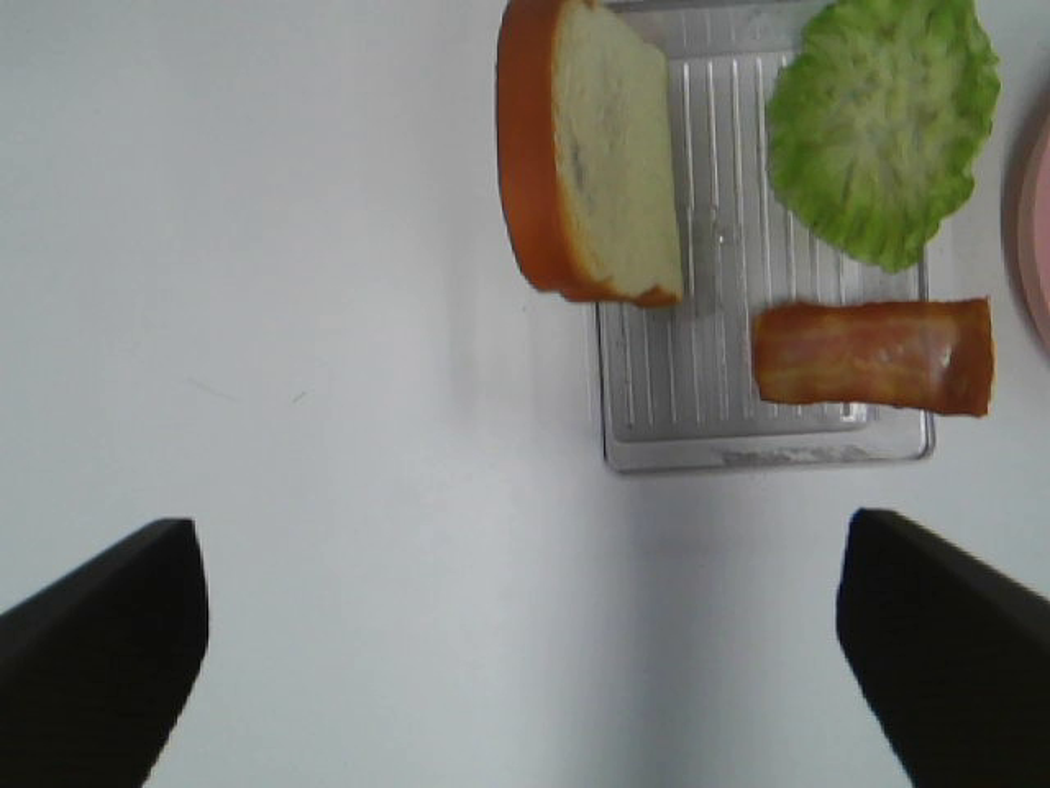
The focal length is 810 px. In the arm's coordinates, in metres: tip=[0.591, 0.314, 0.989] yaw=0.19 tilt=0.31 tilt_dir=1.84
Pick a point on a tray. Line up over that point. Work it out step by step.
Tray: pixel (683, 406)
Where the gripper would land: (524, 395)
Gap right in the image ~ 0.074 m
Gap up in the image ~ -0.003 m
Image right, in the arm's axes = (cos(yaw), sin(yaw)) = (cos(0.19), sin(0.19)) = (0.982, 0.189)
Image up, in the arm's axes = (-sin(yaw), cos(yaw)) = (-0.189, 0.982)
Move = gap right * image right + gap up * image up = 0.074 * (0.982, 0.189) + (-0.003) * (-0.189, 0.982) = (0.073, 0.011) m
Goal = tip + move = (0.591, 0.314) + (0.073, 0.011) = (0.664, 0.325) m
Distance to move = sqrt(0.073**2 + 0.011**2) = 0.074 m
Lined up to begin with (within 0.02 m)? 0.074 >= 0.02, so no
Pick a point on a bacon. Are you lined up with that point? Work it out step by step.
Bacon: pixel (906, 353)
Where the gripper would land: (524, 395)
Gap right in the image ~ 0.157 m
Gap up in the image ~ 0.025 m
Image right, in the arm's axes = (cos(yaw), sin(yaw)) = (cos(0.19), sin(0.19)) = (0.982, 0.189)
Image up, in the arm's axes = (-sin(yaw), cos(yaw)) = (-0.189, 0.982)
Move = gap right * image right + gap up * image up = 0.157 * (0.982, 0.189) + 0.025 * (-0.189, 0.982) = (0.149, 0.054) m
Goal = tip + move = (0.591, 0.314) + (0.149, 0.054) = (0.740, 0.368) m
Distance to move = sqrt(0.149**2 + 0.054**2) = 0.158 m
Lined up (within 0.02 m)? 0.158 >= 0.02, so no
